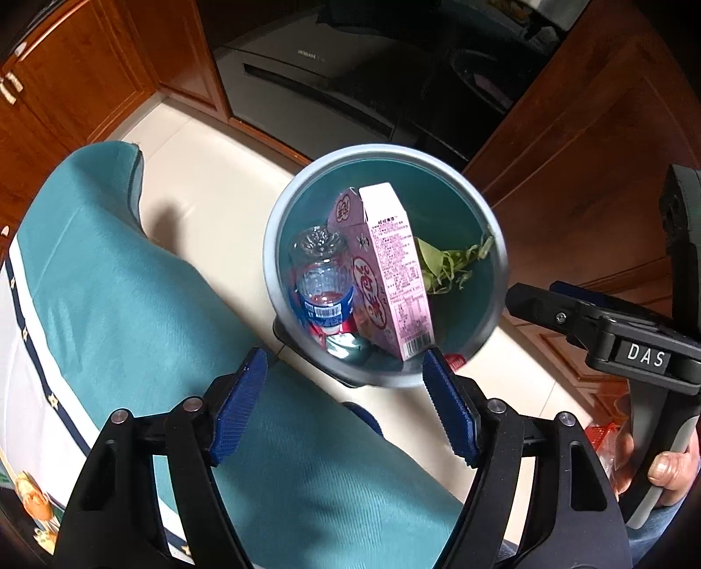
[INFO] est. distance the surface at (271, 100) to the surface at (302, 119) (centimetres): 8.7
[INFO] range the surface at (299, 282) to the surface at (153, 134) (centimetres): 98.7
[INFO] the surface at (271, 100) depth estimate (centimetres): 45.9
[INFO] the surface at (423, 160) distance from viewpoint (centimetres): 25.1
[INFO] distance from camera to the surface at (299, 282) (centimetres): 28.7
